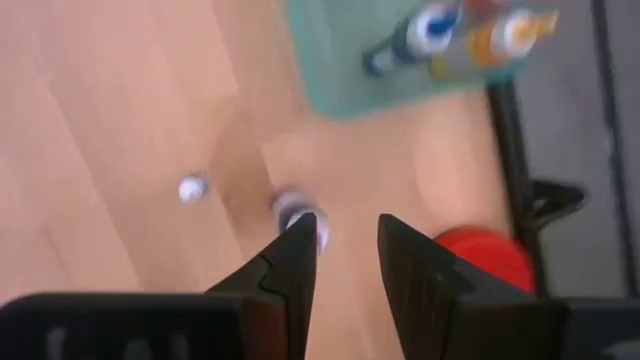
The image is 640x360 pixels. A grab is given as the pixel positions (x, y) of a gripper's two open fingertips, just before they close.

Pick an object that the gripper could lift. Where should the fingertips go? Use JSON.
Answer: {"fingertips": [[193, 165], [196, 208]]}

